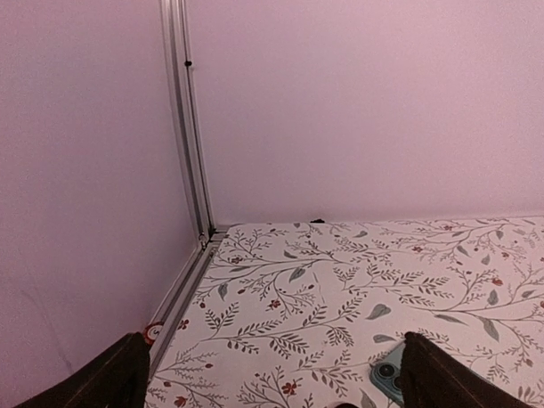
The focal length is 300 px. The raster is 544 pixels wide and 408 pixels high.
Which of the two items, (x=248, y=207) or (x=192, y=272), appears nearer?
(x=192, y=272)

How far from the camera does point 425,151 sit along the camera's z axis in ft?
1.475

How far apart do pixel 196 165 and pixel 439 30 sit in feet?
1.484

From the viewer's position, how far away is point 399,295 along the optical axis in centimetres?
32.3

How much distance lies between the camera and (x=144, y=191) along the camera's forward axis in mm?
378

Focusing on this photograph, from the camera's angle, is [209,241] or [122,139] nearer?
[122,139]

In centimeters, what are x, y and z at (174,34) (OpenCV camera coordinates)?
(-15.1, -26.1, 40.3)

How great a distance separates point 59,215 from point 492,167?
0.624 m

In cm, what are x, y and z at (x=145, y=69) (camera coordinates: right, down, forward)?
(-17.4, -18.4, 36.4)

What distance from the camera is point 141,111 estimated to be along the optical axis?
364 mm

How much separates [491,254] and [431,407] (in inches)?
15.53

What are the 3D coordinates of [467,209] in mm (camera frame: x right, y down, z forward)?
(357, 11, 476)

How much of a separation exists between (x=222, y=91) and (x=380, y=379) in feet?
1.440

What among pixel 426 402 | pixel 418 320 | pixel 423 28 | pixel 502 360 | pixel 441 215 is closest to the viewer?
pixel 426 402

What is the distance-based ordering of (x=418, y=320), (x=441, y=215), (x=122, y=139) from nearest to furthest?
(x=418, y=320), (x=122, y=139), (x=441, y=215)

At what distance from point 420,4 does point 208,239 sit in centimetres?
53.1

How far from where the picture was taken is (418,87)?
410 millimetres

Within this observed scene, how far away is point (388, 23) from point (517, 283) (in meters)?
0.408

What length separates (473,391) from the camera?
0.175ft

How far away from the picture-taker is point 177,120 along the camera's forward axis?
0.455m

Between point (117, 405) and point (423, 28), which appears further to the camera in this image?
point (423, 28)

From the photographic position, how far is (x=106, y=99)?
11.39 inches

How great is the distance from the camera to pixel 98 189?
28.6 centimetres
